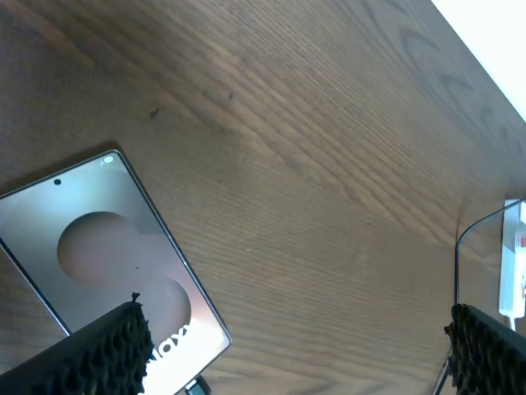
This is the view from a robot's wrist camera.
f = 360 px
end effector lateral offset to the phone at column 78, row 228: Left 13.5 centimeters.
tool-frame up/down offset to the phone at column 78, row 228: Down 3.5 centimeters.
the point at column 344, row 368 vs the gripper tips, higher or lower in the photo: Lower.
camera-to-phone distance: 20.7 centimeters.
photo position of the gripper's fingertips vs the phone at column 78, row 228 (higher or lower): Lower.
